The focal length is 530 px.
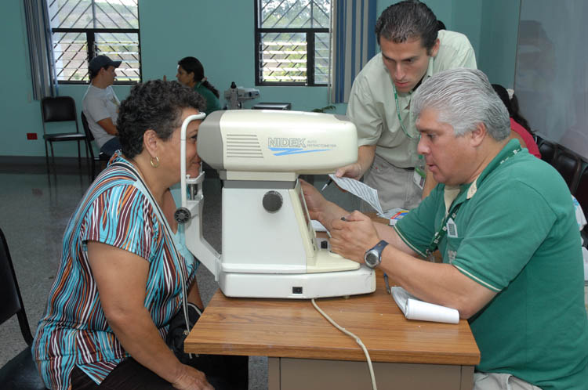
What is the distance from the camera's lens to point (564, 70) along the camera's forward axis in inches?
117

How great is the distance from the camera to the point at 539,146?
3.24 metres

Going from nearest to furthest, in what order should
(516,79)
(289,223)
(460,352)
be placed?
(460,352)
(289,223)
(516,79)

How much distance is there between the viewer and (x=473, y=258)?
3.59 feet

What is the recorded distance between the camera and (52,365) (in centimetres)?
131

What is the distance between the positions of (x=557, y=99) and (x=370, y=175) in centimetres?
141

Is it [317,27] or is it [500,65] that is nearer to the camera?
[500,65]

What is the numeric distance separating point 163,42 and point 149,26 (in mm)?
269

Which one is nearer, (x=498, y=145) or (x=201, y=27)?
(x=498, y=145)

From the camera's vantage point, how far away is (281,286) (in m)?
1.21

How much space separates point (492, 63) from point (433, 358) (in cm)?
468

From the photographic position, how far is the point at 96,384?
4.24 ft

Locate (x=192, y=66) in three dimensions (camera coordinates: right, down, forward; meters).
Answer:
(-1.03, -1.31, 5.36)

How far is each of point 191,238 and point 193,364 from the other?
396 millimetres

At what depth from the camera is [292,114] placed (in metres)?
1.18

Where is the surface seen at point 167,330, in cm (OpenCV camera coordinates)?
(-37, 39, 152)

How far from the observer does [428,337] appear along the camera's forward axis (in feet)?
3.51

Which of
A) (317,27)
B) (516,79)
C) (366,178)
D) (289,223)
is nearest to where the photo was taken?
(289,223)

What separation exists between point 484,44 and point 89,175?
4805mm

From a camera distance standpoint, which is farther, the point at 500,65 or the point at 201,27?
the point at 201,27

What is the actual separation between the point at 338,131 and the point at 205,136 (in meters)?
0.28

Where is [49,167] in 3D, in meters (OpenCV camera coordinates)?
(-3.23, -0.36, 6.96)

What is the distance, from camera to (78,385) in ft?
4.23
